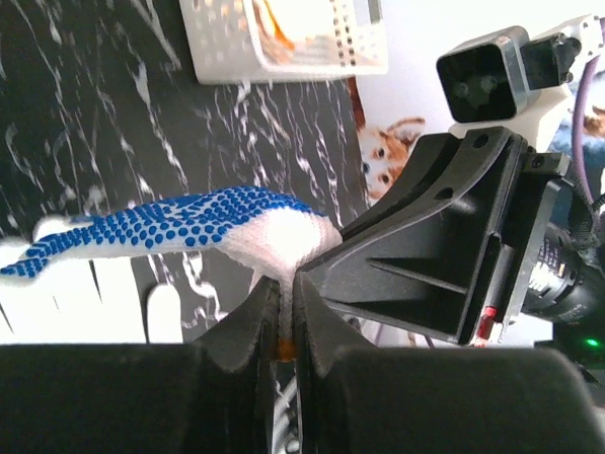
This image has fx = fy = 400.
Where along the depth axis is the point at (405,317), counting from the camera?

17.6 cm.

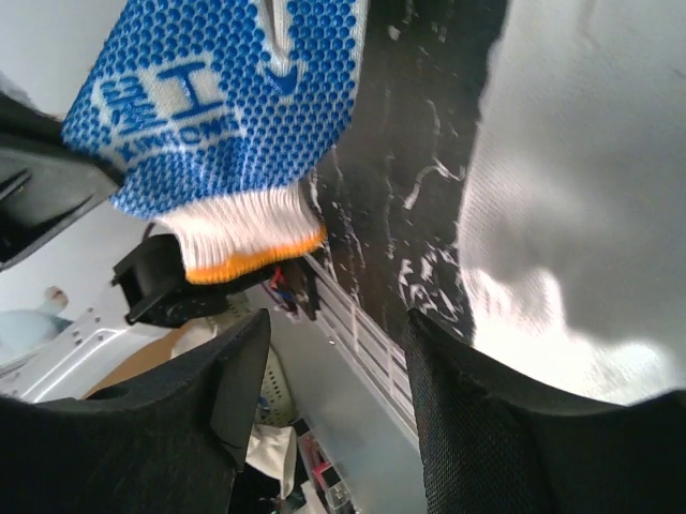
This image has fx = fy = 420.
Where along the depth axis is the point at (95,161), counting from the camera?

15.5 cm.

